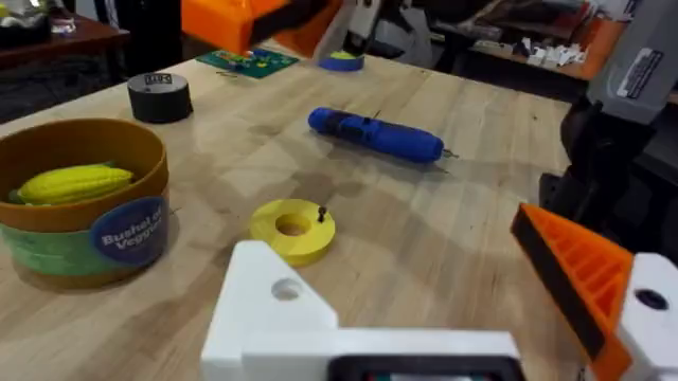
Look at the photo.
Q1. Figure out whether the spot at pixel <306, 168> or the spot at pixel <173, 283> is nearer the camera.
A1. the spot at pixel <173, 283>

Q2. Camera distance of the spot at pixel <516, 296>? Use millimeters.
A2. about 376mm

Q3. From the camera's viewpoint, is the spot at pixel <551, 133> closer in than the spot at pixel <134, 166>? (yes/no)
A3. no

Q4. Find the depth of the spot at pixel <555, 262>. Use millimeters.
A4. about 187mm

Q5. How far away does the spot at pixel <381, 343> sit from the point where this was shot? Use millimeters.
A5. about 98mm

